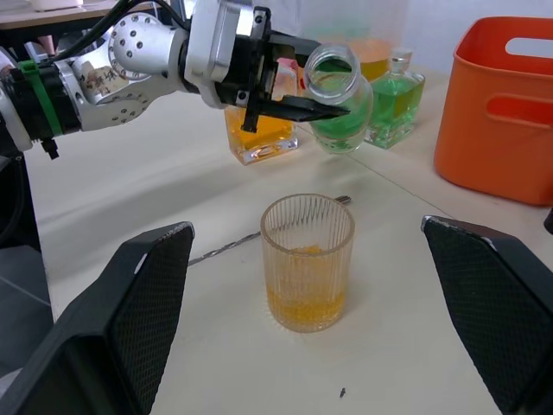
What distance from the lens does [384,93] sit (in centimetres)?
46.8

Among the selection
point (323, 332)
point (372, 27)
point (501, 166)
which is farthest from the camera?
point (372, 27)

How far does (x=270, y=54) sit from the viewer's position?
29.2 cm

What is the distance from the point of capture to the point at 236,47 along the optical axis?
0.263m

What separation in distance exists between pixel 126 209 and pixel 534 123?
17.71 inches

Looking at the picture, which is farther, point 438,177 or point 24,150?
point 438,177

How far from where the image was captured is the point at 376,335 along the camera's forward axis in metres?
0.273

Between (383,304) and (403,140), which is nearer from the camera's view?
(383,304)

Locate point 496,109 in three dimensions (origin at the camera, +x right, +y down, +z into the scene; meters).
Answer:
(0.232, -0.101, 0.355)

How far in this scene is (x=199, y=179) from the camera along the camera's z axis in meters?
0.451

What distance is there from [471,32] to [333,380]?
47.9 cm

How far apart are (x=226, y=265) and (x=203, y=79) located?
17.2 centimetres

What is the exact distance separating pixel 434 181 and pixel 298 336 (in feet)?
0.915

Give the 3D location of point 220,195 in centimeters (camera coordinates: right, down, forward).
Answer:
(-7.0, -1.1, 42.1)

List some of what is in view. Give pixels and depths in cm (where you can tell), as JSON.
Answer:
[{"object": "juice bottle", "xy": [344, 127], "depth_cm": 33.6}, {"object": "square bottle", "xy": [258, 131]}, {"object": "small green bottle", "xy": [393, 97], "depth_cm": 46.4}]

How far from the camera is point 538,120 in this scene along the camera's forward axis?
0.339m

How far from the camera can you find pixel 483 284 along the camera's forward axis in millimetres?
73

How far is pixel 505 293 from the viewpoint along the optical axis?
0.067 meters
